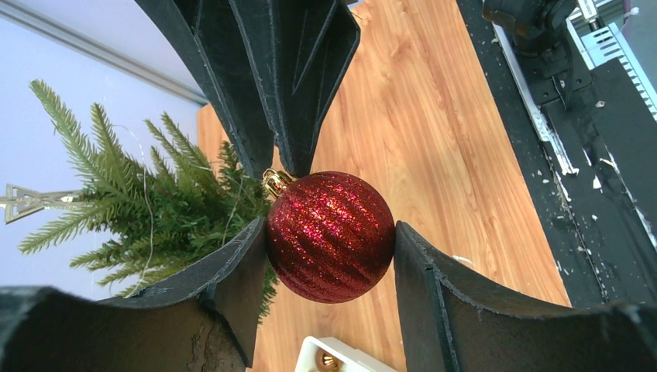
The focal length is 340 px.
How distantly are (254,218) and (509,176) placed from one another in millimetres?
361

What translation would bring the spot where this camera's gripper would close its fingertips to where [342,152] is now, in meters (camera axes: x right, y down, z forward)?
(0.017, -0.088, 0.496)

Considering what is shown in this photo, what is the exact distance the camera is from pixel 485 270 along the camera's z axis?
18.62 inches

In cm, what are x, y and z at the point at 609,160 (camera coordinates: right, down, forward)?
(34.7, -3.7, 41.8)

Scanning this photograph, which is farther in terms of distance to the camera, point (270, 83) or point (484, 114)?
point (484, 114)

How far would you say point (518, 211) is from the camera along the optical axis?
0.464 metres

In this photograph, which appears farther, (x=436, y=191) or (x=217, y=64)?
(x=436, y=191)

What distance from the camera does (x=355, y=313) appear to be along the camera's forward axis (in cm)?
56.7

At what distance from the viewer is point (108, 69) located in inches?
29.80

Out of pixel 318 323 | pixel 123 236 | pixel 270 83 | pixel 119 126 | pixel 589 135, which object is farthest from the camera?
pixel 119 126

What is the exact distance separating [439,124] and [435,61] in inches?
4.60

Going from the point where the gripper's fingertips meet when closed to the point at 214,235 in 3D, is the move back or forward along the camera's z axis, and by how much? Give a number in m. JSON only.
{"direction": "forward", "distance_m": 0.173}

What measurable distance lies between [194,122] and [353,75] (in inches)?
19.87

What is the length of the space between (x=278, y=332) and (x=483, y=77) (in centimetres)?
58.1

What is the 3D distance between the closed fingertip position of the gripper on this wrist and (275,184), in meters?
0.032

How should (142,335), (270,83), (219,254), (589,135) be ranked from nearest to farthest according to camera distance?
(142,335) < (219,254) < (270,83) < (589,135)

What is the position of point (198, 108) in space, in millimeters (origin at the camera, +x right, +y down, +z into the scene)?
(-387, -231, 950)

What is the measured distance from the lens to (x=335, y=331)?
0.581m

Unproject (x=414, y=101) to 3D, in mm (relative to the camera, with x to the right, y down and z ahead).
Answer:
(139, -154, 584)

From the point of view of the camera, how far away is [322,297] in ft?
0.432

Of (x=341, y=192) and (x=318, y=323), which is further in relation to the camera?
(x=318, y=323)

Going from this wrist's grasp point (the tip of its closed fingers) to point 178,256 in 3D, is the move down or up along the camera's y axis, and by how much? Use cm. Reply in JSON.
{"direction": "down", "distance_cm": 4.9}

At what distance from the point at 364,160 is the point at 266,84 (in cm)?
49.1

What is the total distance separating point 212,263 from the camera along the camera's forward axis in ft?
0.311

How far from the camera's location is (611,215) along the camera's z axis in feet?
1.338

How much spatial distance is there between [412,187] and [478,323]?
1.652 feet

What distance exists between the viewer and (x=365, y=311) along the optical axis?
22.00 inches
